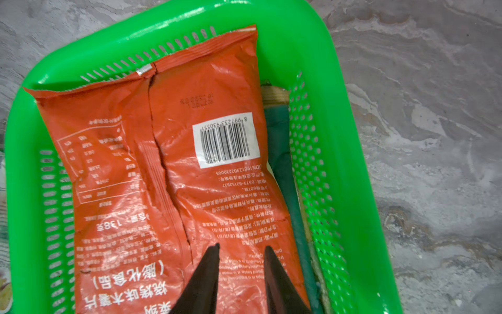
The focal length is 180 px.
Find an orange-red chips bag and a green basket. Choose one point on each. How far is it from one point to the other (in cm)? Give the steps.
Orange-red chips bag: at (210, 124), depth ~ 13.0 cm
Green basket: at (297, 56), depth ~ 11.9 cm
Gap across the image ~ 7.4 cm
Depth gap = 13.0 - 11.9 = 1.1 cm
Distance = sqrt(gap across the image**2 + depth gap**2) = sqrt(7.4**2 + 1.1**2) = 7.5 cm
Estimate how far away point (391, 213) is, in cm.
17.5
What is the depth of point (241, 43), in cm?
13.1
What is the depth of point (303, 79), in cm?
11.9
